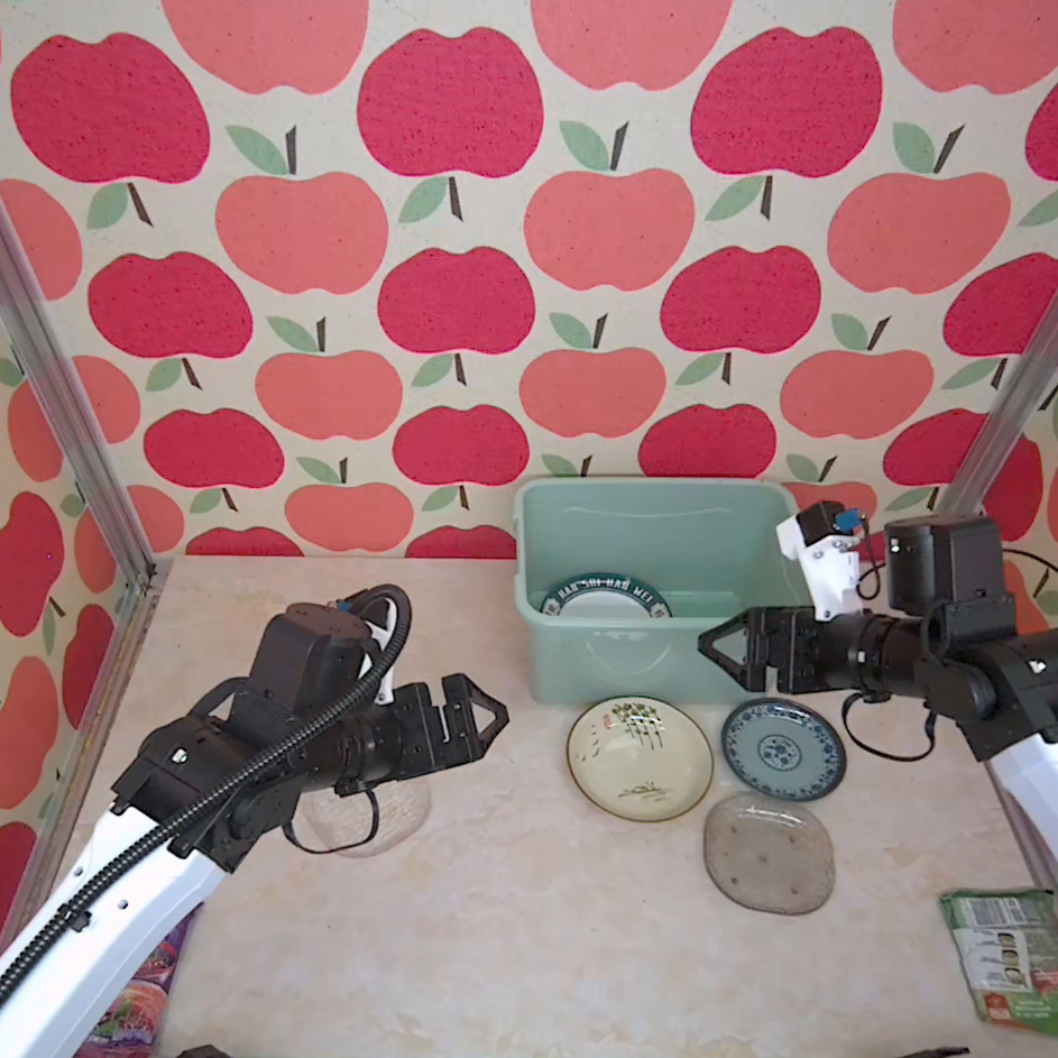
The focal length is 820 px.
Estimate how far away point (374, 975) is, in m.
0.860
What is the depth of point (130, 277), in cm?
93.8
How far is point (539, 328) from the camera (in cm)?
99.9
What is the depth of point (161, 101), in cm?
81.2
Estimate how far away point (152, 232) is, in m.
0.904
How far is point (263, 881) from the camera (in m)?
0.923
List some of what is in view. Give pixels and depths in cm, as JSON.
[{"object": "green snack bag", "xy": [1030, 944], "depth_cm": 85.8}]
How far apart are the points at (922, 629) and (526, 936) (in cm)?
52.5
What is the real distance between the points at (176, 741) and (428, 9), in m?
0.724
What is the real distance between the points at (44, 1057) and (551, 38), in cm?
91.3
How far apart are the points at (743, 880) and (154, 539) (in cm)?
95.2
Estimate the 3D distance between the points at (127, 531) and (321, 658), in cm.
83.8
